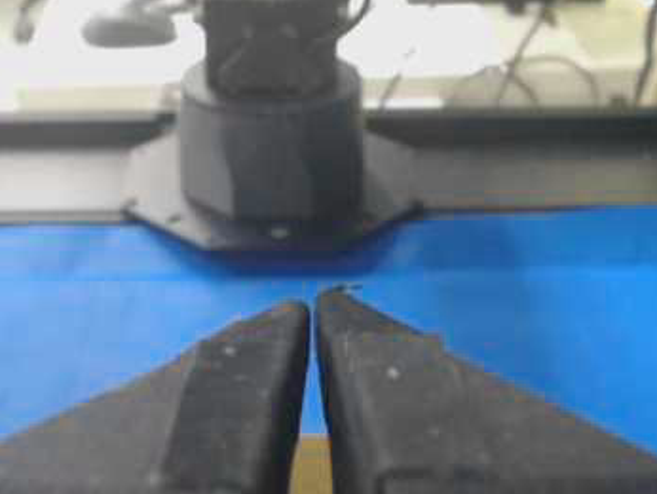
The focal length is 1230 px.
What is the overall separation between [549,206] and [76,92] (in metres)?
0.761

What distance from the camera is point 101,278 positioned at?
74.1cm

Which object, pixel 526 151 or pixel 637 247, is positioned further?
pixel 526 151

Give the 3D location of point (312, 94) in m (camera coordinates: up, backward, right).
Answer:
(0.093, -0.758, -0.010)

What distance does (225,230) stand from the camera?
77.5 cm

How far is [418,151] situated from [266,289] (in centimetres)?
23.6

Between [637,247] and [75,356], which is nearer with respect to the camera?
[75,356]

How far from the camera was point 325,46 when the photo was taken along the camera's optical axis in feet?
2.430

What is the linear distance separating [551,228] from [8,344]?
13.93 inches

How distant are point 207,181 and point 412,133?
0.690 feet

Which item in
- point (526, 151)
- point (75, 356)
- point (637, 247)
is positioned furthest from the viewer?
point (526, 151)

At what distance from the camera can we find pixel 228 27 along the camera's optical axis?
72.8 cm

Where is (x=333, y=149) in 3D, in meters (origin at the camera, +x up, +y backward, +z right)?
(0.061, -0.777, 0.003)

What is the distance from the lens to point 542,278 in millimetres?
752

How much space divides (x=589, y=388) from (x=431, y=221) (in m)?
0.200

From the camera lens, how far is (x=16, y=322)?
696mm

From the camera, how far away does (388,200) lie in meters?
0.820

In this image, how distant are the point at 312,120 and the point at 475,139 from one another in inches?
8.59

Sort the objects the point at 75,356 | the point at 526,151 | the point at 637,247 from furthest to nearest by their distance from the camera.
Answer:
1. the point at 526,151
2. the point at 637,247
3. the point at 75,356

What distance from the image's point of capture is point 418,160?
90.3 centimetres

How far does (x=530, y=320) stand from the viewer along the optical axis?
71.0 cm

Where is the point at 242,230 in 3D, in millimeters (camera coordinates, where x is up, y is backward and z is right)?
(10, -776, -54)
